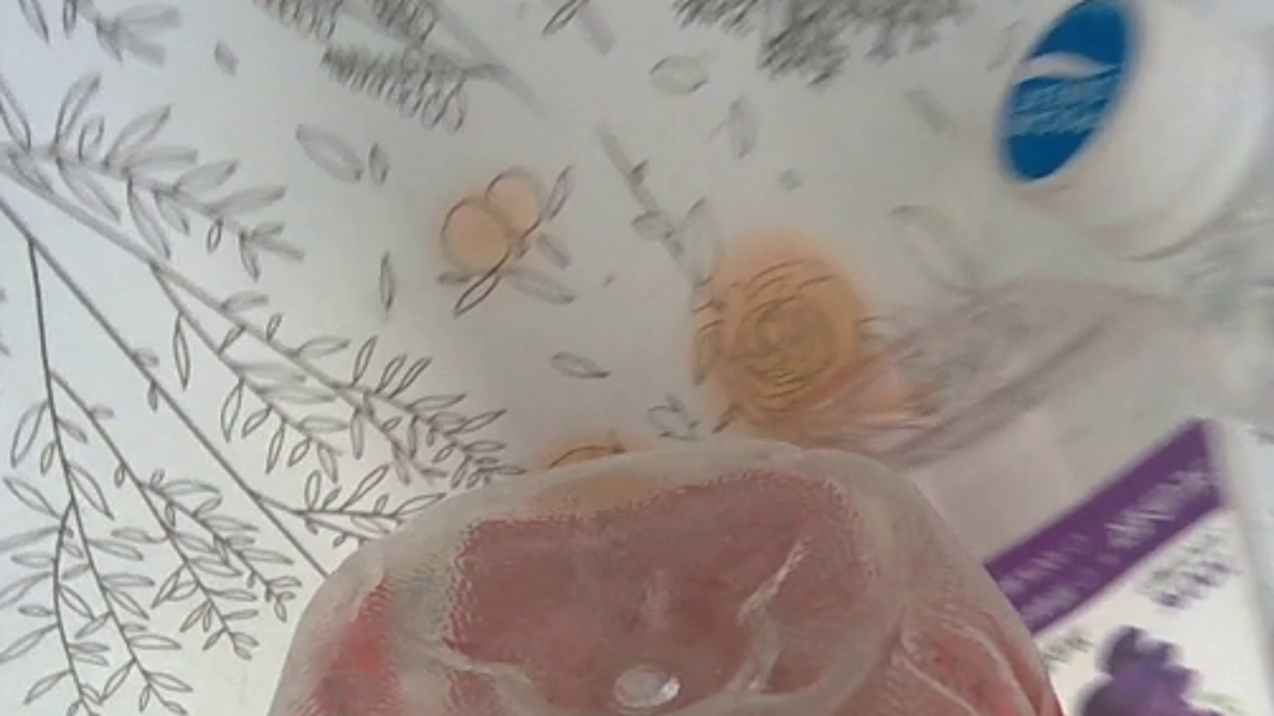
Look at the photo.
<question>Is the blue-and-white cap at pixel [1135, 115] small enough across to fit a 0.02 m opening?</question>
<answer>No.</answer>
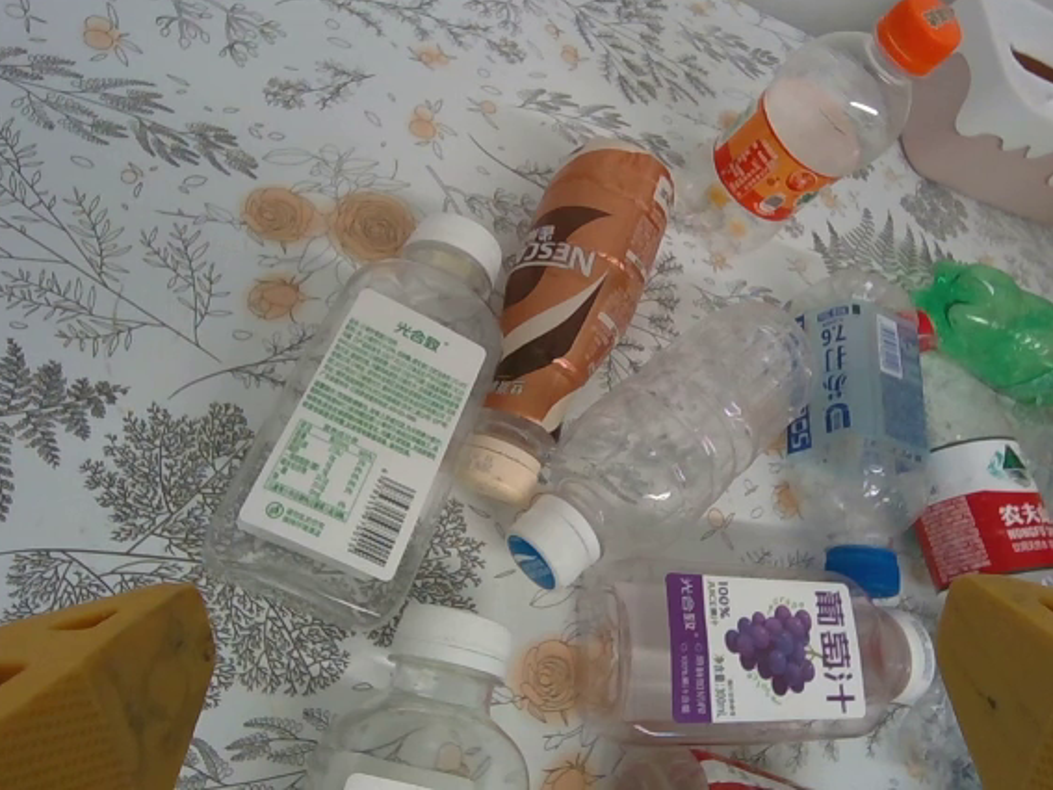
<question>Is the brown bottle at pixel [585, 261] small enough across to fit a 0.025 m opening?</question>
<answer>No.</answer>
